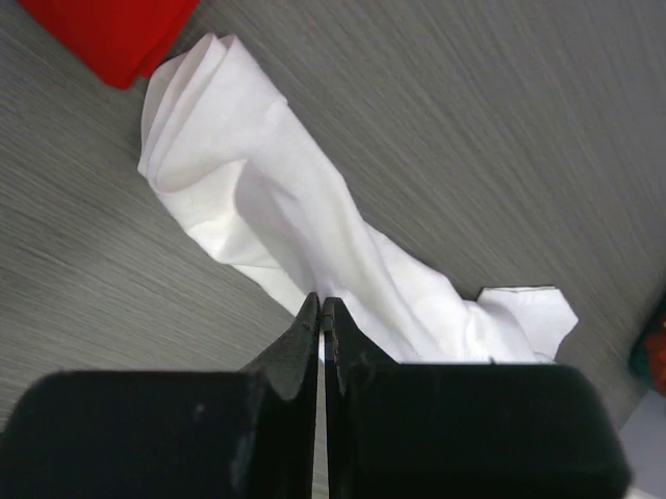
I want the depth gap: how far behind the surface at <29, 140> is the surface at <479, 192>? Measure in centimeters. It's 16.8 cm farther away.
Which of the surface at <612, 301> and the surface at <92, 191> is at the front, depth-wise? The surface at <92, 191> is closer.
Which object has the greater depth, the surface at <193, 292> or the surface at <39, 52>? The surface at <193, 292> is deeper.
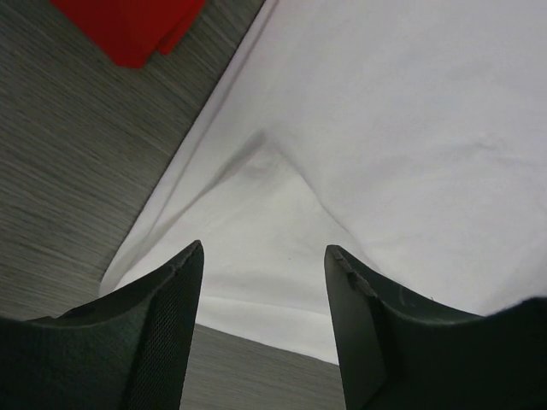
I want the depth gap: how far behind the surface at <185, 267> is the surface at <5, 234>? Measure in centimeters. It's 5.9 cm farther away.
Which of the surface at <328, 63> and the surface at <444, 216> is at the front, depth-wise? The surface at <328, 63> is closer.
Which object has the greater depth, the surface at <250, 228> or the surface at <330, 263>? The surface at <250, 228> is deeper.
